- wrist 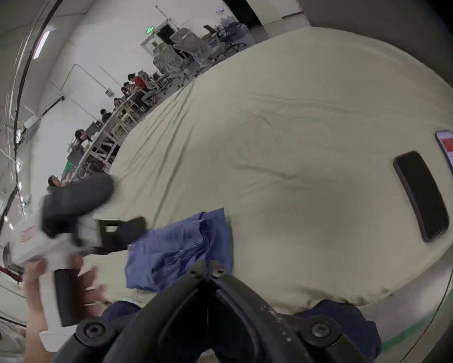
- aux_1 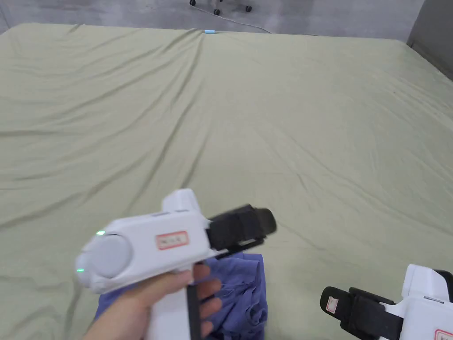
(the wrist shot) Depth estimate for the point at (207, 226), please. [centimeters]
30.4
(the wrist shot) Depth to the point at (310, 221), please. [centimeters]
24.1
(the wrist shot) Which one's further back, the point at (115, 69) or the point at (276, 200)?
point at (115, 69)
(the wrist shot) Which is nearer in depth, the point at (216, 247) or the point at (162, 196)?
point at (216, 247)
